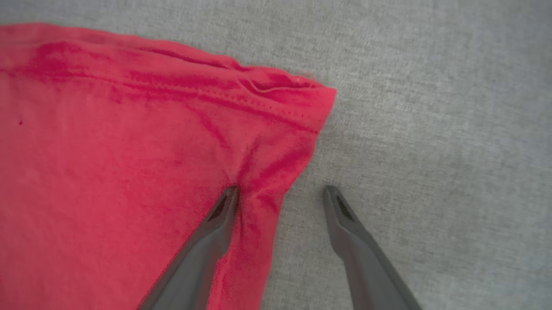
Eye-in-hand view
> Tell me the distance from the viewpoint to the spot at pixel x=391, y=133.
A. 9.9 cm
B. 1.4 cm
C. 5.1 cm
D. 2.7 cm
A.
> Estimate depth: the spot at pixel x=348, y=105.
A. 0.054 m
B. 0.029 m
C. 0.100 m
C.
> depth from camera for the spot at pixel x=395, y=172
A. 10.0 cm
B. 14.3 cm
A.
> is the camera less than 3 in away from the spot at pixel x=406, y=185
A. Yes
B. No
B.
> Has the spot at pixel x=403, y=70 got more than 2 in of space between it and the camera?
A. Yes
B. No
A.
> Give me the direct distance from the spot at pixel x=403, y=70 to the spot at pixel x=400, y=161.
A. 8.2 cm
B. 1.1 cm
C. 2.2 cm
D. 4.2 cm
D.
